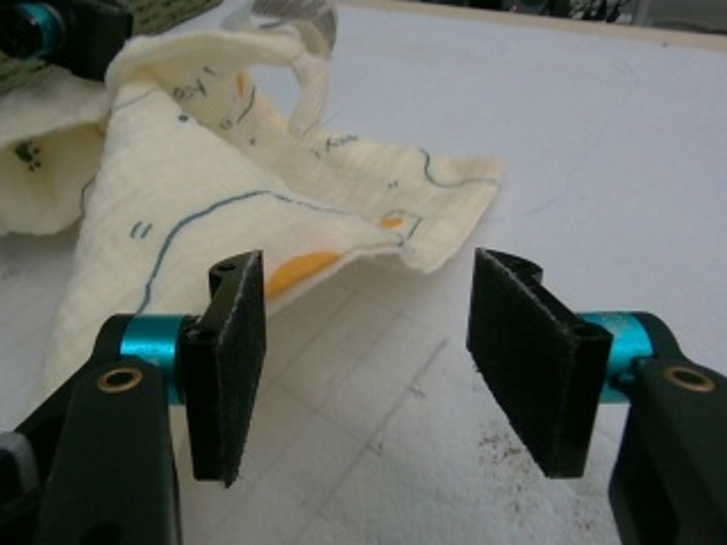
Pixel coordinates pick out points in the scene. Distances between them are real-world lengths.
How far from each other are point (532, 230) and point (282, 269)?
0.426 ft

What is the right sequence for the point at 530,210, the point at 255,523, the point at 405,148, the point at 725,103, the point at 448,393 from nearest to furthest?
1. the point at 255,523
2. the point at 448,393
3. the point at 530,210
4. the point at 405,148
5. the point at 725,103

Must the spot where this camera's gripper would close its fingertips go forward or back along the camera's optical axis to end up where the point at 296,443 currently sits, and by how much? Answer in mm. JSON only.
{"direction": "forward", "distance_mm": 39}

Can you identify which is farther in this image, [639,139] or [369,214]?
[639,139]

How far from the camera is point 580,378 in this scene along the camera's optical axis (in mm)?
69

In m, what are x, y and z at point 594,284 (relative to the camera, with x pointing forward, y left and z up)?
(0.188, -0.083, -0.005)

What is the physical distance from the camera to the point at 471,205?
215 mm

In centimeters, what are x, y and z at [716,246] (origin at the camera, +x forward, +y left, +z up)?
(19.7, -13.2, 1.0)

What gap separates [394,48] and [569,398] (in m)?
0.332

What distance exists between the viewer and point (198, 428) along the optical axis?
0.071 meters

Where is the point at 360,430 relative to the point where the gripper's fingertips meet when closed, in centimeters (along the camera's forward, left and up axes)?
(4.1, 0.0, -4.3)

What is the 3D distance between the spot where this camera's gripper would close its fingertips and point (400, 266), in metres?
0.089

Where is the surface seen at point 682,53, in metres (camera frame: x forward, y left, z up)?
(0.307, -0.186, 0.129)

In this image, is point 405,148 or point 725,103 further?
point 725,103

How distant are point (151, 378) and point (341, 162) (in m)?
0.188

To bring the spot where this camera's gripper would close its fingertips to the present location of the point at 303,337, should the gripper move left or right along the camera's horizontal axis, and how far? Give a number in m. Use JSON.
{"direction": "left", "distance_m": 0.021}

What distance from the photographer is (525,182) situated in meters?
0.233

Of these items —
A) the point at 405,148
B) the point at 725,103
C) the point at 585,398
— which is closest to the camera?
the point at 585,398

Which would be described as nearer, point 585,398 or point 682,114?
point 585,398

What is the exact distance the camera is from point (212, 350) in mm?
68

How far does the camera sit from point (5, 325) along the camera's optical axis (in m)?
0.194

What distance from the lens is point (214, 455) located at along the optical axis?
0.071 metres

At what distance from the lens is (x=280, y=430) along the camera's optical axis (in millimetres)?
155

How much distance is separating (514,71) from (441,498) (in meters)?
0.262

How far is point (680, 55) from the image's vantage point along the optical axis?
0.305 metres

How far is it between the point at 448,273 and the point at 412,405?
59 mm

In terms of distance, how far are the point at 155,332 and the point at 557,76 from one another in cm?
29.7
